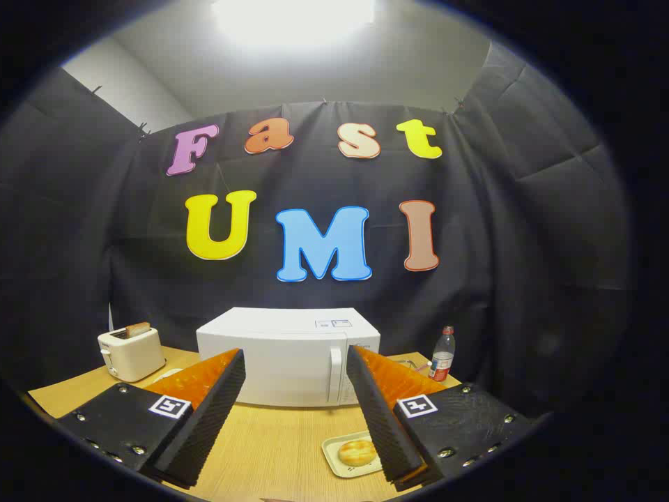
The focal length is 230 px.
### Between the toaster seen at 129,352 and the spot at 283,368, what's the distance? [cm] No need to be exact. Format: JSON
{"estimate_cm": 45}

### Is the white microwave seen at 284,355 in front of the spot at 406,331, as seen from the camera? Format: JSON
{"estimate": true}

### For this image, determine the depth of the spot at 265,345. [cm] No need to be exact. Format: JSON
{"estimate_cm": 41}

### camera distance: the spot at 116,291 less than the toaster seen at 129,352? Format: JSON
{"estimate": false}

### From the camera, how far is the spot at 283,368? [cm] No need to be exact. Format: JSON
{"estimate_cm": 41}

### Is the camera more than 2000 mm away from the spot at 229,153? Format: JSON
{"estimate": false}

